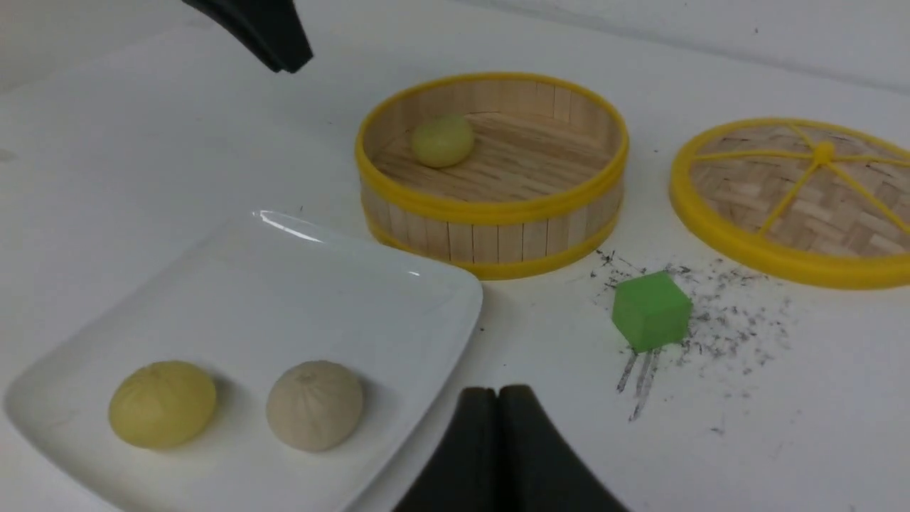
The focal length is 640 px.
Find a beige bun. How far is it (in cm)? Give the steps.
Position in the image: (316, 403)
Opposite edges: (268, 394), (363, 417)
Apparent size = sqrt((363 - 268)^2 + (417 - 394)^2) = 98 px
True size: about 5.5 cm
Depth = focal length * true size / apparent size = 640 * 5.5 / 98 = 35.9 cm
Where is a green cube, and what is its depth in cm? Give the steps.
Position in the image: (651, 310)
Opposite edges: (615, 325), (688, 297)
Apparent size = sqrt((688 - 615)^2 + (325 - 297)^2) = 78 px
True size: about 5.1 cm
Depth = focal length * true size / apparent size = 640 * 5.1 / 78 = 41.8 cm
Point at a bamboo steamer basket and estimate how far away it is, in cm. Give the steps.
Position in the image: (490, 206)
Opposite edges: (360, 176), (622, 176)
Apparent size = 622 - 360 = 262 px
True size: about 19.8 cm
Depth = focal length * true size / apparent size = 640 * 19.8 / 262 = 48.4 cm
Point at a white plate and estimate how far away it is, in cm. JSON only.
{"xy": [284, 284], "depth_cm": 48.6}
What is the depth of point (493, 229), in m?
0.45
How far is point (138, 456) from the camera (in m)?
0.38
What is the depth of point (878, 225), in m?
0.47
